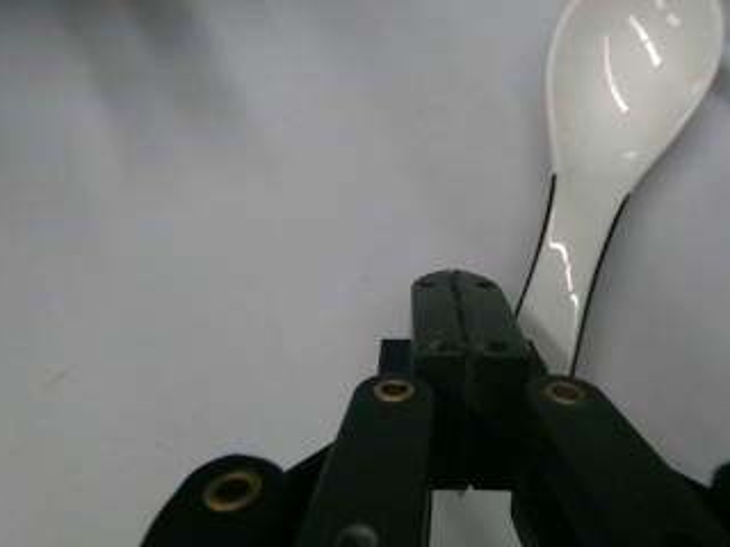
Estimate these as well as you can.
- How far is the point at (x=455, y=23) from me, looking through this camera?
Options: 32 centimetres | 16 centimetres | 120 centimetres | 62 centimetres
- 16 centimetres
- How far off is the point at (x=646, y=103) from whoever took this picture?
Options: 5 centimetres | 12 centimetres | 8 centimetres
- 12 centimetres
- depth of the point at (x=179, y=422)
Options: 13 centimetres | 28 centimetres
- 13 centimetres
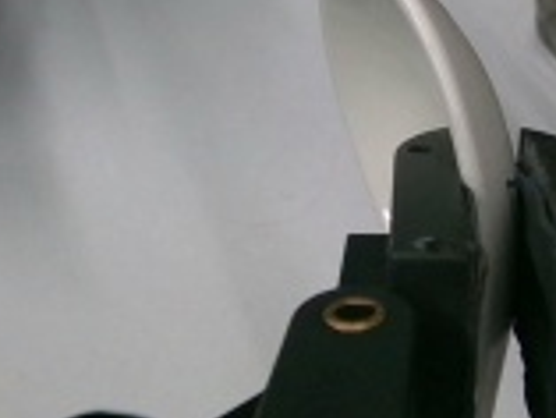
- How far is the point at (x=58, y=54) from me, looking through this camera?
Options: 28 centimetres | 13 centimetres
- 28 centimetres
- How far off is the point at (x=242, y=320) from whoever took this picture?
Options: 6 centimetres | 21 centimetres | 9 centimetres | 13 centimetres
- 21 centimetres
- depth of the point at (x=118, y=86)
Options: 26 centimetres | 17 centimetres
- 26 centimetres
